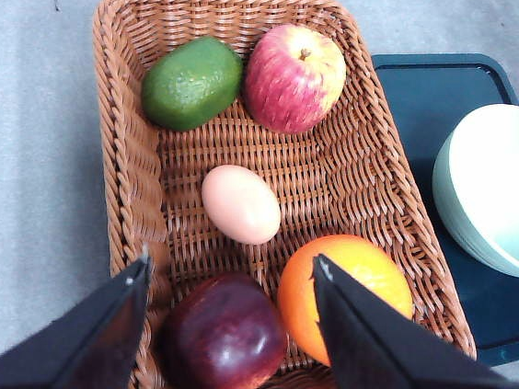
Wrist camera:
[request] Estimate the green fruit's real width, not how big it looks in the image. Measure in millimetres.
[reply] Approximately 51 millimeters.
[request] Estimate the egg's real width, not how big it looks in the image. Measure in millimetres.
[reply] Approximately 59 millimeters.
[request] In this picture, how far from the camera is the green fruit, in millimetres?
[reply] Approximately 275 millimeters.
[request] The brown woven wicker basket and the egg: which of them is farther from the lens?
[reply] The brown woven wicker basket.
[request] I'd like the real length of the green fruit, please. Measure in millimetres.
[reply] Approximately 76 millimeters.
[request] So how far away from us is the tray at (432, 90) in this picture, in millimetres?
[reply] Approximately 403 millimeters.
